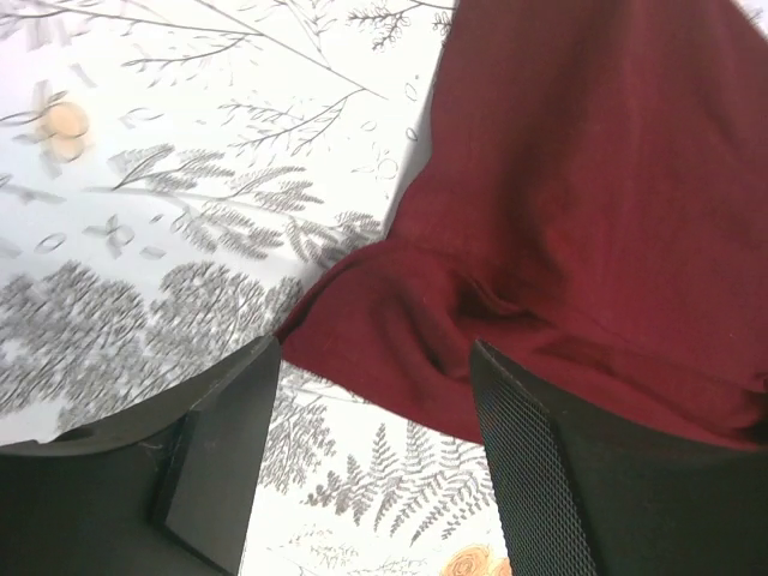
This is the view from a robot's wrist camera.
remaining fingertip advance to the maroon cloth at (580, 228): 5.8 centimetres
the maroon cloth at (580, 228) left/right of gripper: right
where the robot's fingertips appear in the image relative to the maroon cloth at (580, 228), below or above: below
